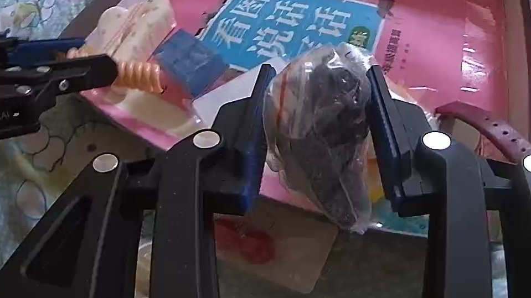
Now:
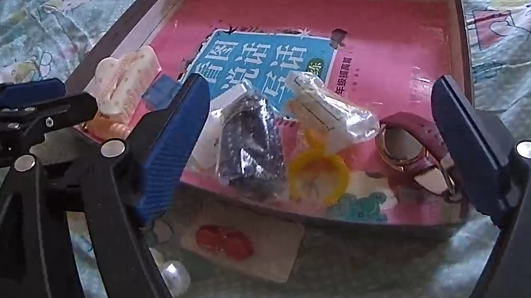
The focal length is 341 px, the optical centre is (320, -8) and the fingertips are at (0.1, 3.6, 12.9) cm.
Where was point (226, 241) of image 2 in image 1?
[244, 240]
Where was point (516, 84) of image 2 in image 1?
out of view
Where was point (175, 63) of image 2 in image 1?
[195, 15]
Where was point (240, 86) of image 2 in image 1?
[271, 51]
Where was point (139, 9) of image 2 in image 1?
out of view
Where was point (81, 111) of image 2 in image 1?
[99, 74]
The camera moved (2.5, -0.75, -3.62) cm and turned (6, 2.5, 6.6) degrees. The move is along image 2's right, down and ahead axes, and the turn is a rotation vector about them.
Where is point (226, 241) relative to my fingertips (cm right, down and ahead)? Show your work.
In image 1: (244, 240)
Lens distortion: too large to triangulate
Estimated depth: about 14.3 cm
Right of the camera: about -5.1 cm
Down from the camera: about 13.5 cm
From the fingertips = (right, down, depth) - fingertips = (-5.1, 13.5, 14.3) - (0.1, 3.6, 12.9) = (-5.2, 9.9, 1.4) cm
Would the fingertips close on that exact spot? no
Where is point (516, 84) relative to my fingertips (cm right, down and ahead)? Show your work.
In image 1: out of view, so can't triangulate
Estimated depth: about 21.2 cm
Right of the camera: about 14.4 cm
Down from the camera: about 6.8 cm
From the fingertips = (right, down, depth) - fingertips = (14.4, 6.8, 21.2) - (0.1, 3.6, 12.9) = (14.3, 3.2, 8.3) cm
Would the fingertips close on that exact spot? no
